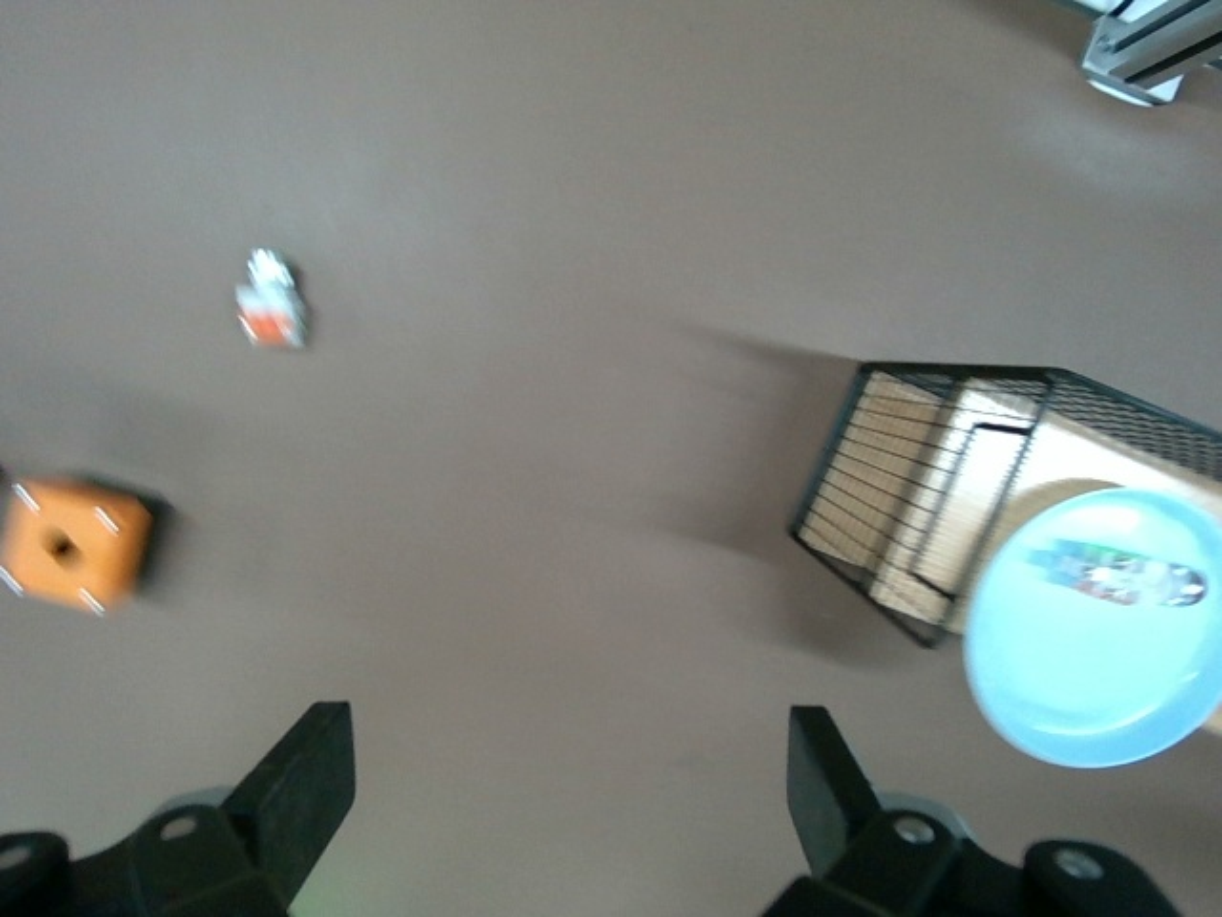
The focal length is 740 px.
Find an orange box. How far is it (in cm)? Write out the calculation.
Pixel: (73, 545)
Edges: (58, 603), (87, 484)
Size in pixels = sqrt((87 - 58)^2 + (603 - 484)^2) = 122 px
Real size: about 9.0 cm
Distance = focal length * real size / size in pixels = 740 * 9.0 / 122 = 54.6 cm
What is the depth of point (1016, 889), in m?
0.098
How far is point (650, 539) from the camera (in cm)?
62.2
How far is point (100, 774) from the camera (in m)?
0.633
